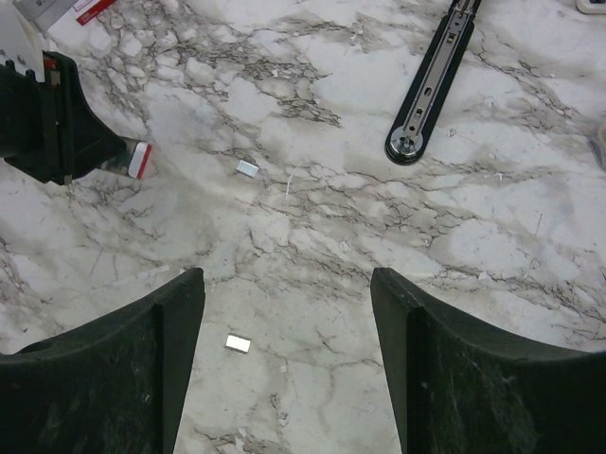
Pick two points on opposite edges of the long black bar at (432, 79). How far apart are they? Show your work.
True size ≈ 3.4 cm
Opposite edges: (417, 73), (450, 87)
Size in the image = √((450 - 417)² + (87 - 73)²) = 36 px
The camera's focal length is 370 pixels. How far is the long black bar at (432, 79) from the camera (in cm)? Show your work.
Depth = focal length · true size / size in the image = 370 · 3.4 / 36 = 34.9 cm
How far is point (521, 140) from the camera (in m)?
0.332
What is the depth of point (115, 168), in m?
0.390
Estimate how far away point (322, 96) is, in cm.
36.9
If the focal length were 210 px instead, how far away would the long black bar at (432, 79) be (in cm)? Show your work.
Depth = focal length · true size / size in the image = 210 · 3.4 / 36 = 19.8 cm
